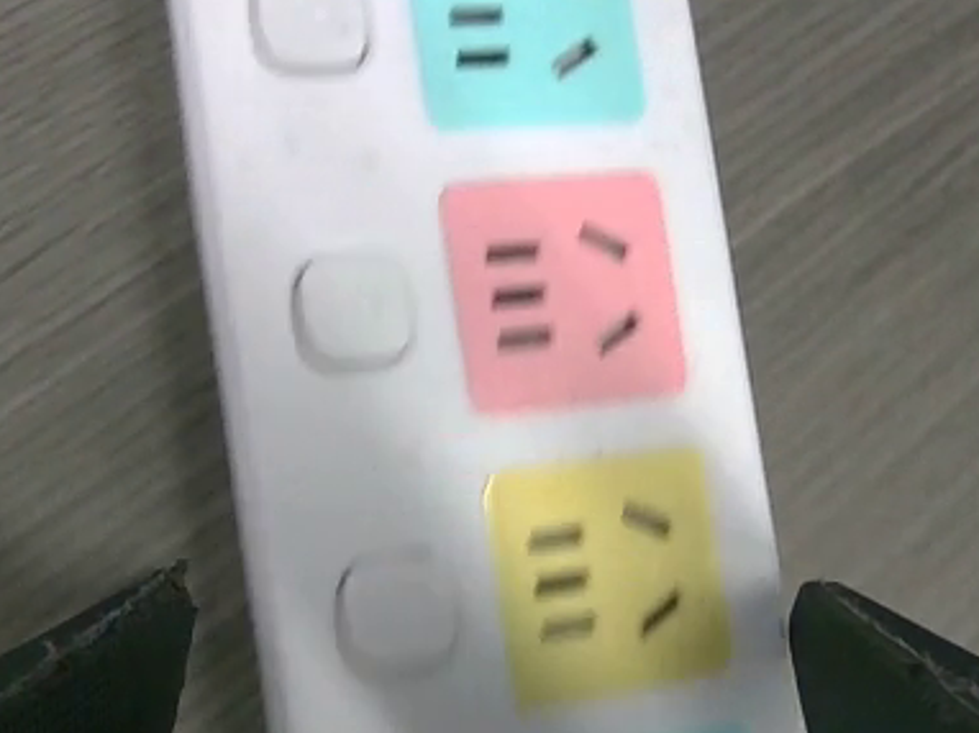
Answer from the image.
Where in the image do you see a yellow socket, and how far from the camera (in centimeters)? (603, 580), 14.2 centimetres
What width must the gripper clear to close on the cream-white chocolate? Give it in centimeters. not in view
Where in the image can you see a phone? no phone in view
